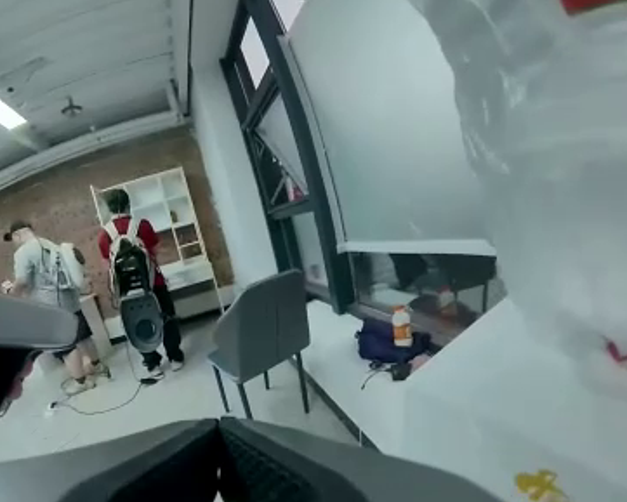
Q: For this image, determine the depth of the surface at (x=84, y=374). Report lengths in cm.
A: 164.3cm.
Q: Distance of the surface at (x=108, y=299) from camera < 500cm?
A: Yep.
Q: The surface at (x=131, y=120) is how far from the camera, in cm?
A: 274.7cm.
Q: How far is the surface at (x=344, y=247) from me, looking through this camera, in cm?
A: 156.2cm.
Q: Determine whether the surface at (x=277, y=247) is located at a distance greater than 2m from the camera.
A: Yep.
